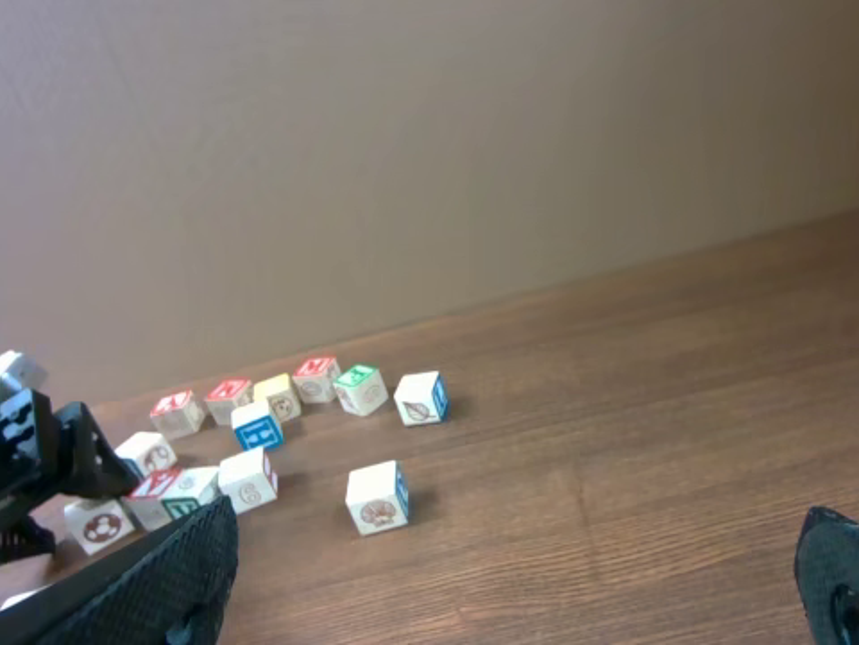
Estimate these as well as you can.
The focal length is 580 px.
Operator: Quick check: is the pale cream cube near (249, 482) more than 0.3 m away from the fingertips on the gripper, as the crow flies? (yes/no)
Robot: Yes.
Operator: Please determine whether the blue-lettered cube near (376, 498) is within 0.11 m of the gripper's fingertips in straight-line distance. (yes/no)
Robot: No.
Operator: State whether the fingertips appear to the right or left of the blue-faced cube near (258, 430) in the image.
Robot: Right.
